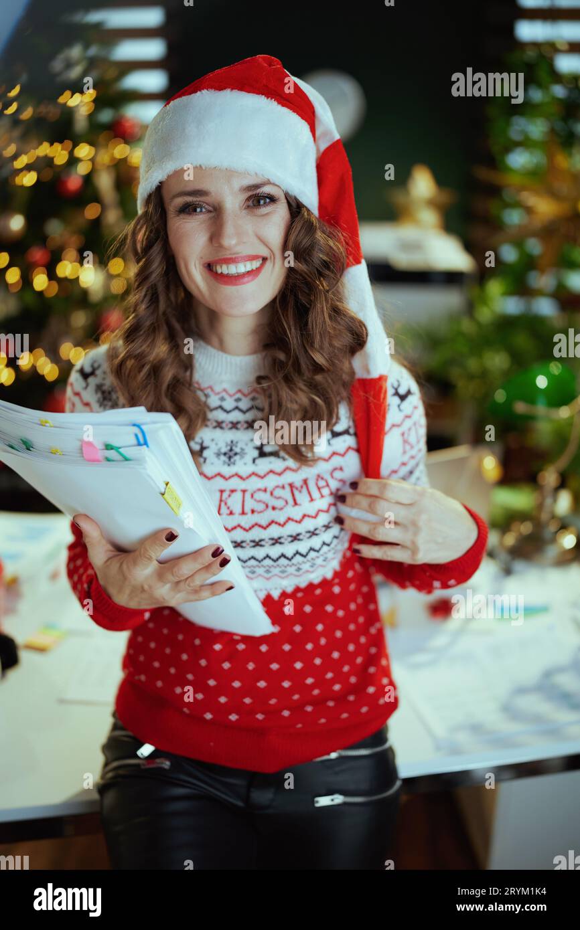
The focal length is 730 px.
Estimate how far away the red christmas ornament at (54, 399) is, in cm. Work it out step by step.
Edge pixels: (57, 385), (57, 412)
True span ≈ 10.9 cm
Apparent span = 412 - 385 = 27 px
Distance from the camera = focal length · true span / apparent span = 730 · 10.9 / 27 = 294.7 cm
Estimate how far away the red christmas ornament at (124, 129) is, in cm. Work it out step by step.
Edge pixels: (111, 128), (141, 128)
True span ≈ 12.4 cm
Apparent span = 141 - 111 = 30 px
Distance from the camera = focal length · true span / apparent span = 730 · 12.4 / 30 = 301.7 cm
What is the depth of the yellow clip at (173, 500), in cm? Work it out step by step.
Edge pixels: (165, 481), (178, 516)
True span ≈ 4.4 cm
Apparent span = √((178 - 165)² + (516 - 481)²) = 37 px
Distance from the camera = focal length · true span / apparent span = 730 · 4.4 / 37 = 86.8 cm
